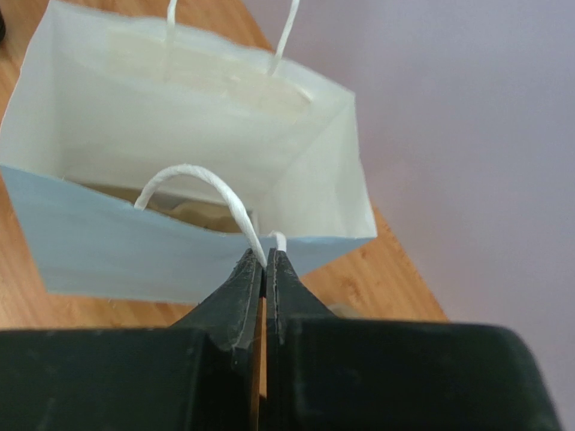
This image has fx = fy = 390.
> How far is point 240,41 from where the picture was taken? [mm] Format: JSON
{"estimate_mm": 751}
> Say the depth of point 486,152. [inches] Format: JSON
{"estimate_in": 22.0}
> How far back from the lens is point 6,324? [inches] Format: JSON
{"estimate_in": 17.3}
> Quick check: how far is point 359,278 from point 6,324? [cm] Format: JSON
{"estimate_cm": 52.2}
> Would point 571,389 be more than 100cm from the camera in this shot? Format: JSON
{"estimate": false}
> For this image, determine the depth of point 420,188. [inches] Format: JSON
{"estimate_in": 26.2}
